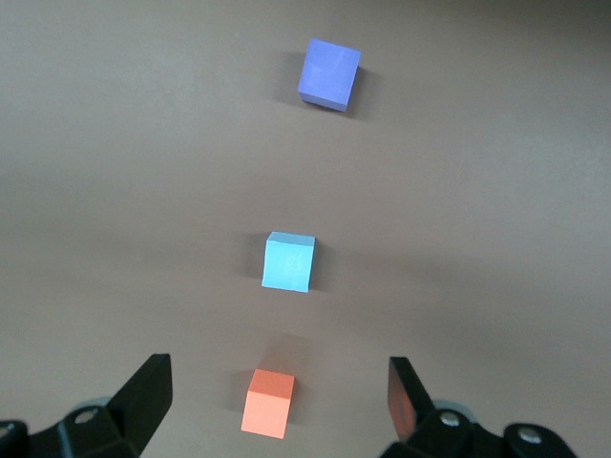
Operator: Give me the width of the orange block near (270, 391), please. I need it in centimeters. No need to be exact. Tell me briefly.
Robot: The breadth of the orange block near (270, 391) is about 6 centimeters.
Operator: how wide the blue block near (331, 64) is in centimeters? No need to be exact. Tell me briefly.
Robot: The estimated width of the blue block near (331, 64) is 6 centimeters.
